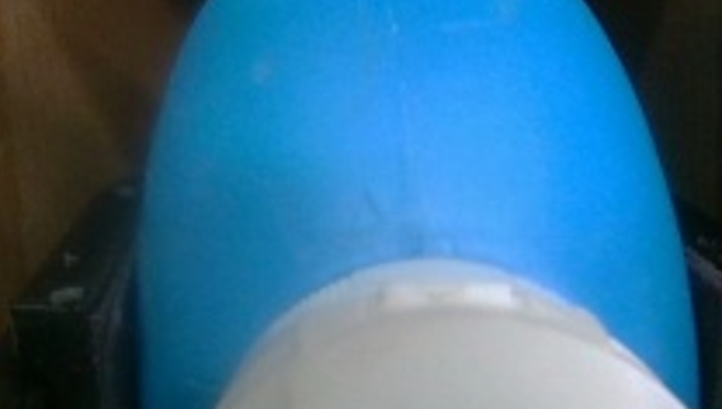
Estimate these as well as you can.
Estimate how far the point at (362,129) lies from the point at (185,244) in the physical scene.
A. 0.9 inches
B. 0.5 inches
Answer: A.
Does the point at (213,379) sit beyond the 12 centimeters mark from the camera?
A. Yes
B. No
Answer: B.
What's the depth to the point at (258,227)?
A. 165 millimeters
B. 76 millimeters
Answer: B.
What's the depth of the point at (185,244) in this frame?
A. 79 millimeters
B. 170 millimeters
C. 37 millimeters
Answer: A.
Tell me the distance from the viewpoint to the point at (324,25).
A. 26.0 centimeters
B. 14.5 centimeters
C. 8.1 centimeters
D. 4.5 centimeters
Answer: C.
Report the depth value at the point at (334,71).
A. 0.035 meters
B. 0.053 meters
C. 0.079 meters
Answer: C.
